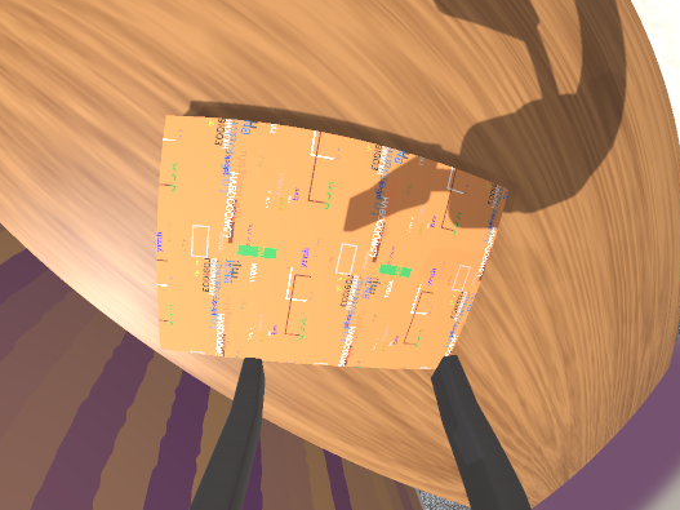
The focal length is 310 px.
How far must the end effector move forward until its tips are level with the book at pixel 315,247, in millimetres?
Around 76 millimetres to go.
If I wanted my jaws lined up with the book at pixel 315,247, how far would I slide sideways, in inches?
Roughly 0.5 inches left.
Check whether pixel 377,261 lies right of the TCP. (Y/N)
Y
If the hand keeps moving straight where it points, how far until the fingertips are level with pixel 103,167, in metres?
Something like 0.093 metres.
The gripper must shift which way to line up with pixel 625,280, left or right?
right
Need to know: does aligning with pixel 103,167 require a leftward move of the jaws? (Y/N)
Y
